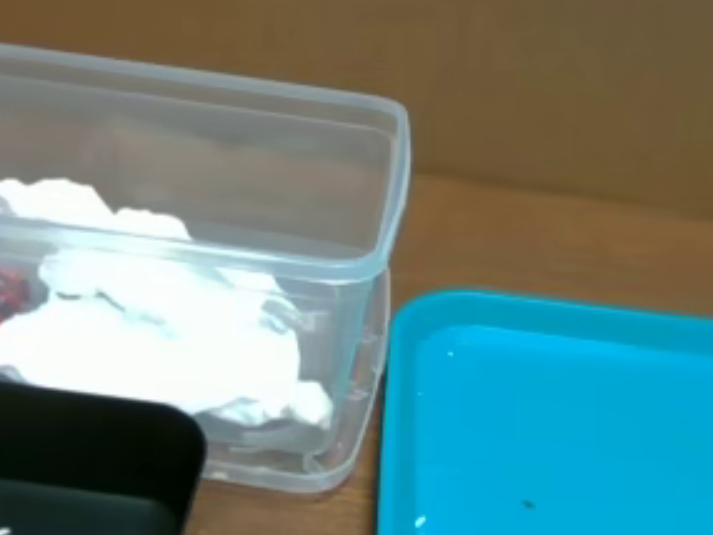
[request] Going by depth from the camera, is the spot at [288, 303] the nearer one relative to the spot at [406, 478]? Reply YES or NO.
[reply] YES.
[request] Give me the range from the camera to the spot at [311, 288].
[reply] 27.6 centimeters.
[request] Between the spot at [96, 481] and the spot at [176, 11], which is further from where the shot was taken?
[reply] The spot at [176, 11].
[request] Let me know the depth of the spot at [654, 381].
[reply] 41.4 centimeters.
[request] What's the as-the-crow-flies distance from the spot at [311, 288] to the spot at [288, 303]?
[reply] 1.2 centimeters.
[request] What is the true 3D distance from the spot at [406, 478] to the spot at [96, 481]?
[reply] 12.1 centimeters.
[request] In three-dimensional space, how far apart are the spot at [519, 533] and the spot at [176, 11]?
[reply] 43.6 centimeters.
[request] Camera-to-spot at [519, 533] range?
[reply] 31.6 centimeters.
